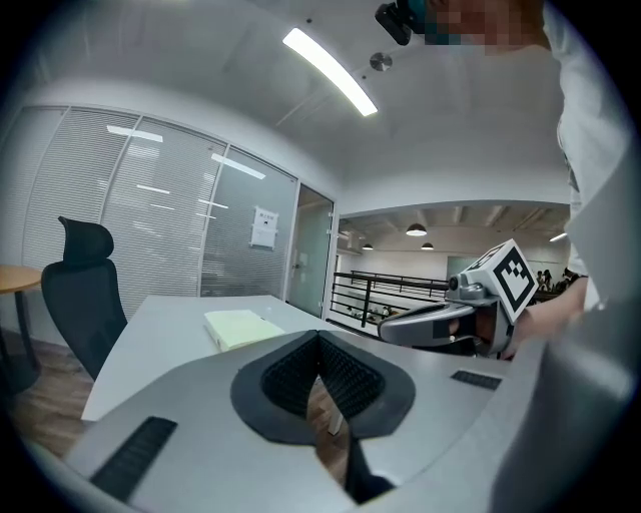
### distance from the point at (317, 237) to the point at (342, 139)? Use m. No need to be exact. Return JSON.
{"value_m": 1.8}

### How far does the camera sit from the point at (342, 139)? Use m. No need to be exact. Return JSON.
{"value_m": 2.2}

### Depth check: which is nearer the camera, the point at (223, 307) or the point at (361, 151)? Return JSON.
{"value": "point at (223, 307)"}

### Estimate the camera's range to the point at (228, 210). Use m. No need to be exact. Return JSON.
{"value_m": 1.3}

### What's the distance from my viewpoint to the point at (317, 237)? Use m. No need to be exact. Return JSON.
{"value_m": 2.4}

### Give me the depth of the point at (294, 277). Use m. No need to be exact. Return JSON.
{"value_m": 2.2}

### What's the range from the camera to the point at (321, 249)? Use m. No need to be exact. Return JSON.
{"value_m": 2.4}

